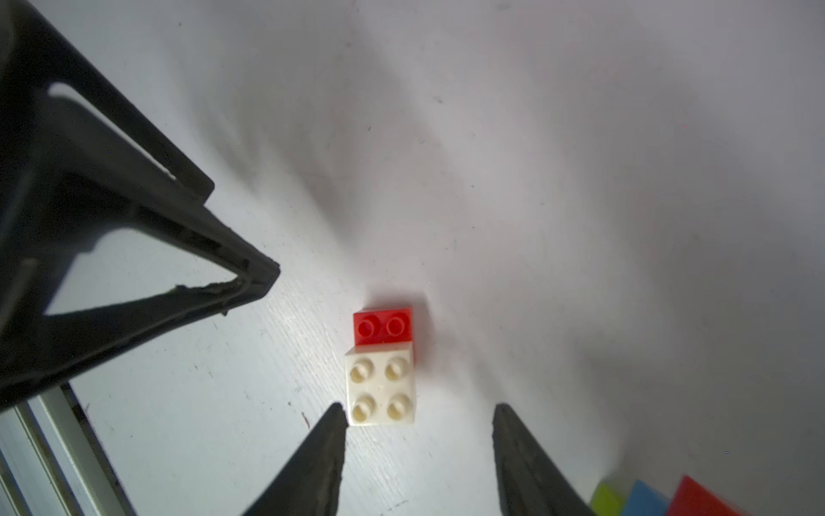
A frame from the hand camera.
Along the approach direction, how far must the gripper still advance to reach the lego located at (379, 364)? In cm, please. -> Estimated 3.9 cm.
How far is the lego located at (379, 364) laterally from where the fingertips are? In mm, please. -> From here, 16 mm left.
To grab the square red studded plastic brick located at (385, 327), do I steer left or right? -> Left, judging by the image.
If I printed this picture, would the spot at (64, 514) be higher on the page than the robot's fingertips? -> No.
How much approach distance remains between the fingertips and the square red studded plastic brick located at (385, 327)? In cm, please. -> 6.5 cm in the pointing direction.
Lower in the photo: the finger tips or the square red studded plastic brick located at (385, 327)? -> In the photo, the finger tips appear lower than the square red studded plastic brick located at (385, 327).
